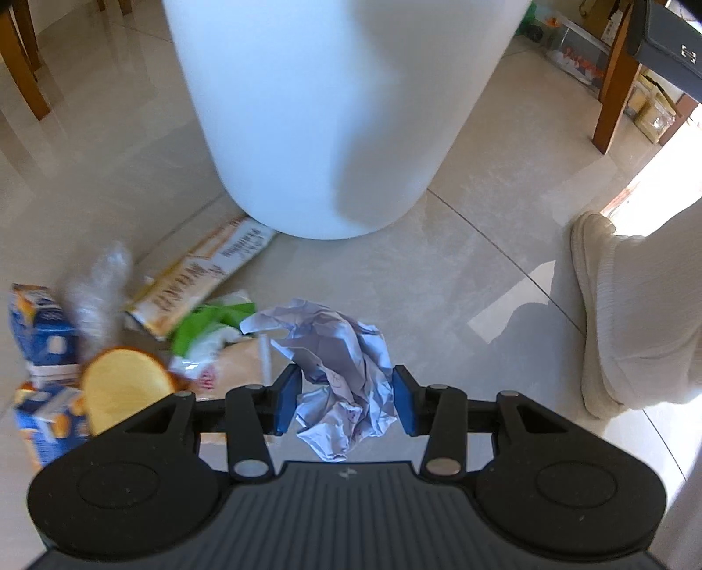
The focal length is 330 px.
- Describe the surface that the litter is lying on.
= The litter is lying on a shiny, pale tiled floor.
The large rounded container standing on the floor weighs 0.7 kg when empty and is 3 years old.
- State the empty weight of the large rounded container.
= The large rounded container weighs 0.7 kg when empty.
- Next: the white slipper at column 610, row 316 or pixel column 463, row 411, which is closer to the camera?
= pixel column 463, row 411
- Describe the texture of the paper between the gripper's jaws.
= Crumpled and creased
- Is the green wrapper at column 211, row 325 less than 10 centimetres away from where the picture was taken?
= no
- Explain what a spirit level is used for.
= A spirit level is used to check whether a surface is level or upright.
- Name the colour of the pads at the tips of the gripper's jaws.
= Blue
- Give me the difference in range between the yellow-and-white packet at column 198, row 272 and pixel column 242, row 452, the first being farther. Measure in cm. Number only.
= 15.5
